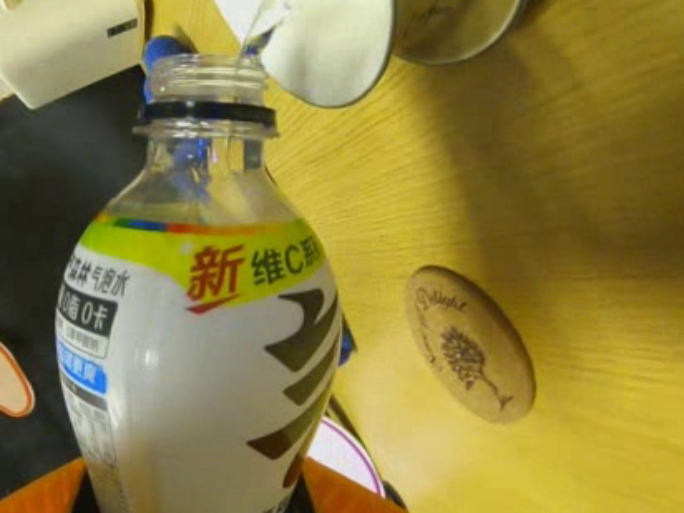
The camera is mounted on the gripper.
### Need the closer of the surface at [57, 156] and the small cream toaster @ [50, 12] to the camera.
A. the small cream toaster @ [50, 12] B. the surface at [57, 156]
A

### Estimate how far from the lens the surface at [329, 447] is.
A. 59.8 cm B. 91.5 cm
A

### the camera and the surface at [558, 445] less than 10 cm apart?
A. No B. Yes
A

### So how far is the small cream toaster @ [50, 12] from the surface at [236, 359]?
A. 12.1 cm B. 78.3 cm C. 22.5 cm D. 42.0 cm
D

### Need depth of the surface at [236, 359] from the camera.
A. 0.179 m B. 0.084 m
B

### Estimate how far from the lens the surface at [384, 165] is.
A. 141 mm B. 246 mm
B

